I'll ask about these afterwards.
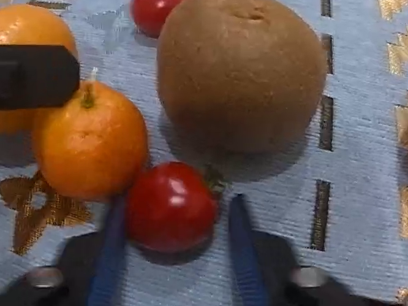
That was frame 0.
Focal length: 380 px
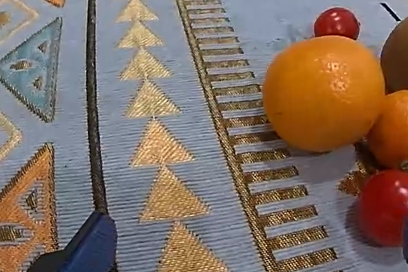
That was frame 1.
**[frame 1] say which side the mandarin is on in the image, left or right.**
Right

